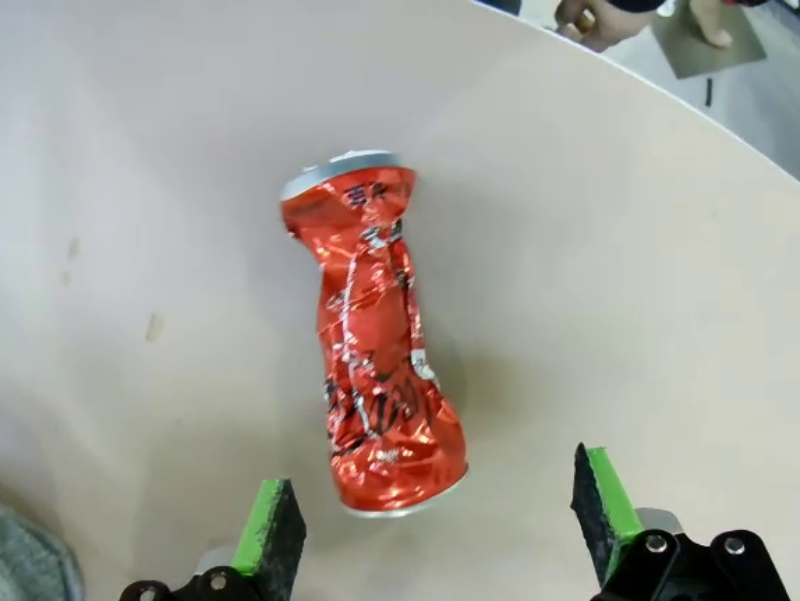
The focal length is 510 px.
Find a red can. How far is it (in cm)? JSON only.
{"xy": [372, 335], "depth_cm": 16.9}
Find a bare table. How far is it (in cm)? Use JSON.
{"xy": [127, 166], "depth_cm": 19.8}
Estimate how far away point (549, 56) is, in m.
0.199
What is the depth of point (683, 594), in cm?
8.5
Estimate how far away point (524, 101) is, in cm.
20.1
